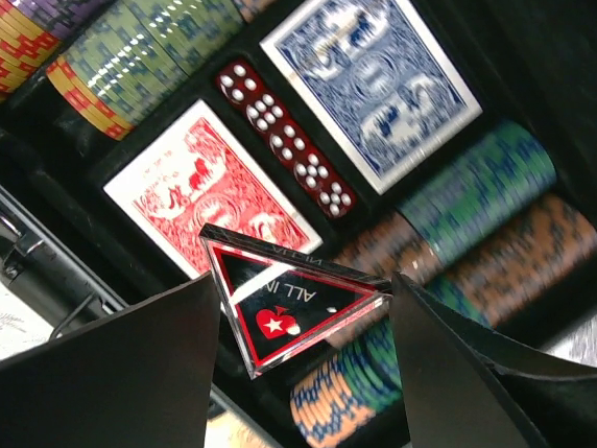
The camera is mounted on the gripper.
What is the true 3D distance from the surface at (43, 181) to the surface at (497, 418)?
~7.6 in
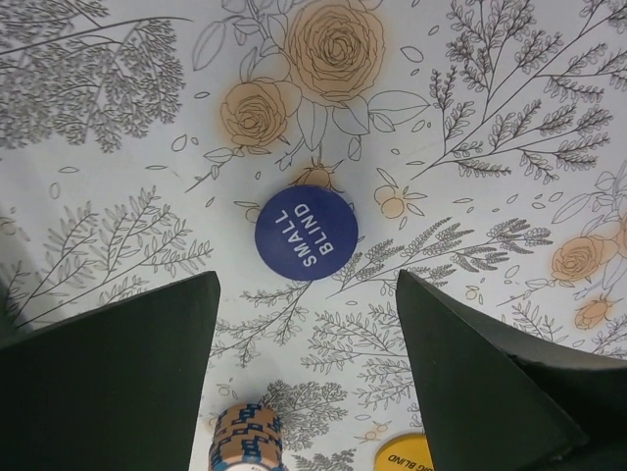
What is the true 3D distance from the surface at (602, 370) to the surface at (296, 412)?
~8.2 in
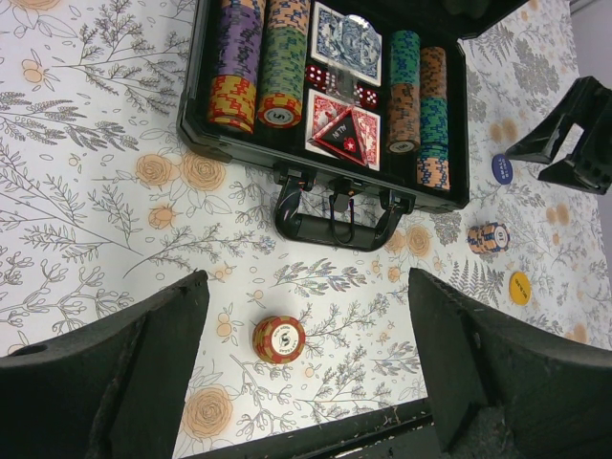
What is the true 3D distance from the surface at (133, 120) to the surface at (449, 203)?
~12.7 in
